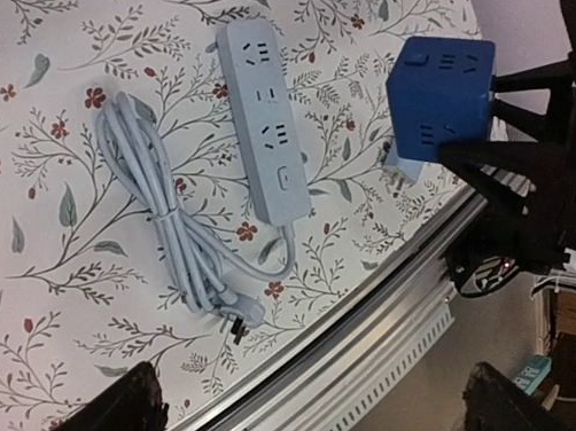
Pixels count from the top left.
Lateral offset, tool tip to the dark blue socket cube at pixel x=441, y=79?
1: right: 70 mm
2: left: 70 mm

1

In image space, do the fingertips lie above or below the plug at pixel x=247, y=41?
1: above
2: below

2

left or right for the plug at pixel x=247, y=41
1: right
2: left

2

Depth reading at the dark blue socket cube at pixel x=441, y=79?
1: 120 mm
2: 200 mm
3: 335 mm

2

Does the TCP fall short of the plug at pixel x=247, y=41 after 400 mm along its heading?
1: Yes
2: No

2

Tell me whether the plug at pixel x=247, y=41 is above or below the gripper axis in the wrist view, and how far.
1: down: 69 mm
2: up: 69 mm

2

